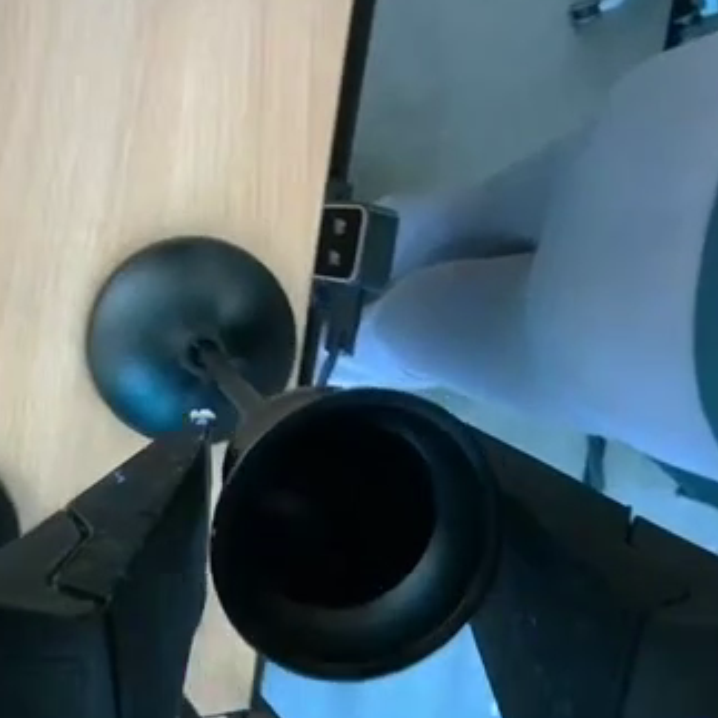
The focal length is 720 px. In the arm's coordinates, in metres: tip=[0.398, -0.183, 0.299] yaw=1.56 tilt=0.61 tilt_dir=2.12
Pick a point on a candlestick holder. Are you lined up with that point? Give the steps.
Candlestick holder: pixel (347, 532)
Where the gripper would land if it went straight down: (62, 384)
Offset right in the picture ≈ -0.012 m, ignoring height (the point only appears right of the landing spot because of the viewpoint)
Offset up in the picture ≈ -0.002 m
Picture right, in the arm's axes = (cos(yaw), sin(yaw)) = (cos(1.56), sin(1.56)) = (0.011, 1.000)
Picture up, in the arm's axes = (-sin(yaw), cos(yaw)) = (-1.000, 0.011)
Move = offset right × picture right + offset up × picture up = -0.012 × (0.011, 1.000) + (-0.002) × (-1.000, 0.011) = (0.002, -0.012) m
Target = tip + move = (0.398, -0.183) + (0.002, -0.012) = (0.400, -0.195) m
Distance to move = √(0.002² + (-0.012)²) = 0.012 m
Lined up (within 0.02 m)? 0.012 < 0.02, so yes
